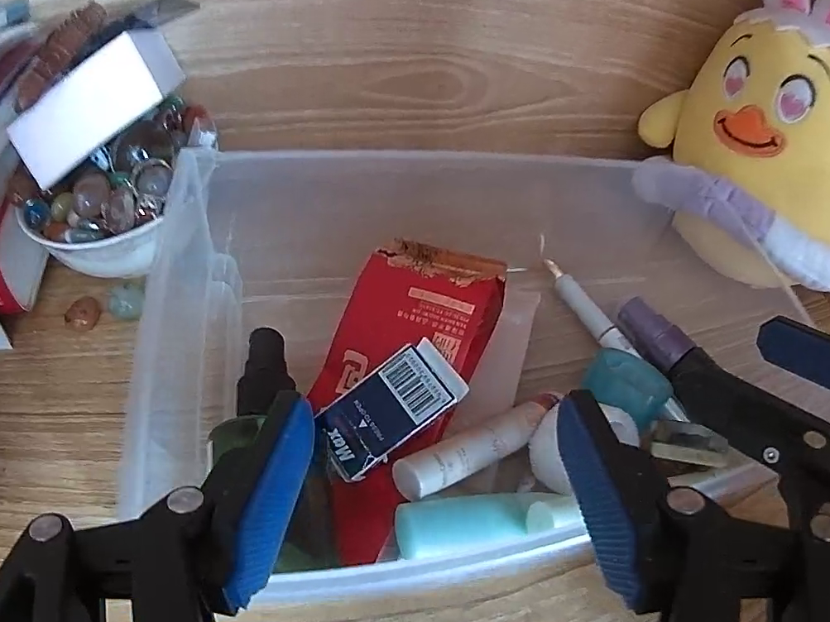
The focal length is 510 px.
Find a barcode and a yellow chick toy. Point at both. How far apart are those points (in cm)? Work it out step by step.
Barcode: at (418, 385), depth ≈ 17.4 cm
Yellow chick toy: at (793, 126), depth ≈ 22.2 cm
Gap in the image plane ≈ 23.5 cm
Depth gap = 22.2 − 17.4 = 4.8 cm
Straight-line distance = √(gap in the image plane² + depth gap²) = √(23.5² + 4.8²) = 24.0 cm
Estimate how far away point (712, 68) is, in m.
0.278
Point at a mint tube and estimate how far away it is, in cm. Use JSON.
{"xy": [461, 523], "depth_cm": 14.4}
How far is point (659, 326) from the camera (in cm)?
23.8
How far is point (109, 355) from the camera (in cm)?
20.1
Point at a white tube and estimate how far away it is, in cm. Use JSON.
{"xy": [470, 453], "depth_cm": 16.5}
